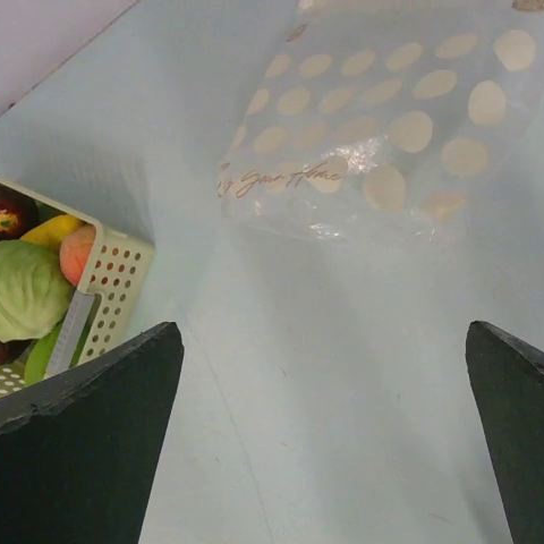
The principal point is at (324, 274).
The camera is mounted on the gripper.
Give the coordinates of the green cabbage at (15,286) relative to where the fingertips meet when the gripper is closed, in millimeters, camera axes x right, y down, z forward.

(-286, -6, 299)

